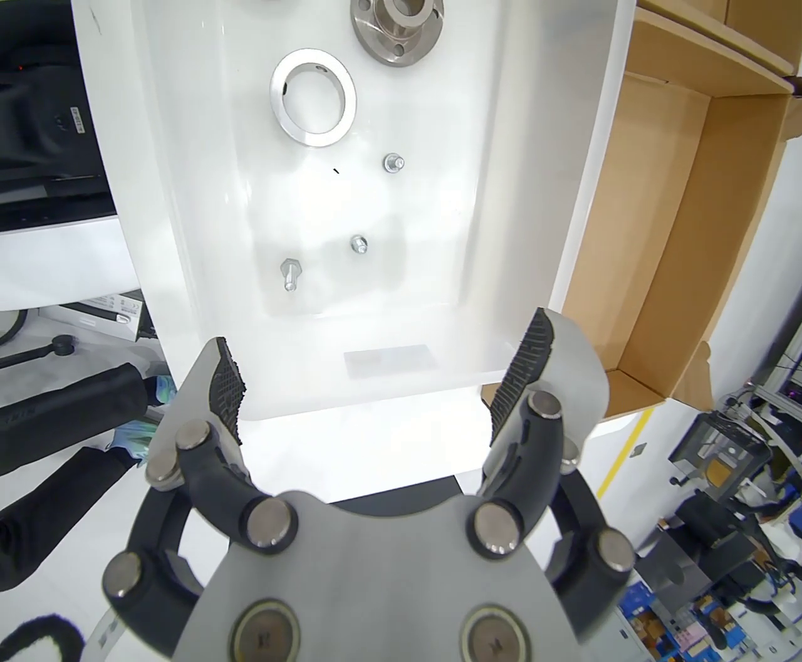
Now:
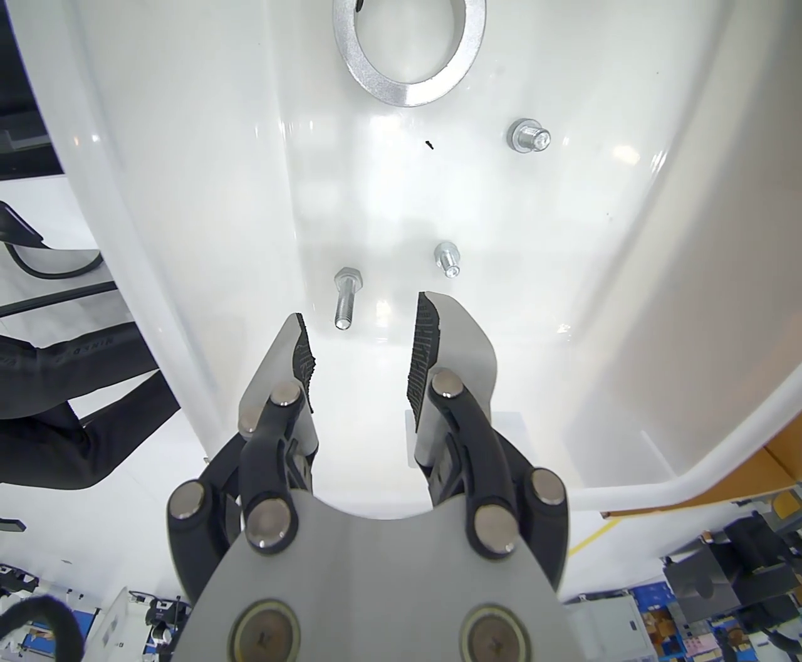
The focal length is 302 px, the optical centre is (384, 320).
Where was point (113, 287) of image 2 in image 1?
[28, 359]
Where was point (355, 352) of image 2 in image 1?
[301, 330]
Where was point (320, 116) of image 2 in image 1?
[264, 155]
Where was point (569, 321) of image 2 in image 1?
[454, 287]
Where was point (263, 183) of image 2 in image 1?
[225, 200]
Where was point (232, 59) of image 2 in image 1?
[204, 121]
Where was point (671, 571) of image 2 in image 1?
[642, 567]
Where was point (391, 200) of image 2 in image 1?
[316, 207]
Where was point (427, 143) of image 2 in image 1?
[334, 170]
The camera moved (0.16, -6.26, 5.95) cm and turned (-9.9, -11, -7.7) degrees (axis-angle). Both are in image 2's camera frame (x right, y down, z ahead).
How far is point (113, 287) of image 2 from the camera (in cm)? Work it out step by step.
Match in image 1: (28, 359)
Lens distortion: too large to triangulate
Depth by eye ≈ 86.0 cm
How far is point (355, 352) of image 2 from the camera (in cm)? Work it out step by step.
Match in image 1: (301, 330)
Lens distortion: small
Corrected for the turn = (301, 330) rotated by (9.9, 11, 7.7) degrees = (363, 271)
Disparity in y = 271 − 352 = -81 px
Pixels from centre = 271 − 320 = -49 px
Depth = (focal length × move down − pixels from centre × move ahead) / disparity = (302 × (-6.26) − (-49) × 5.95) / (-81) = (-1890.52 − (-291.55)) / (-81) = -1598.97 / (-81) = 19.7 cm
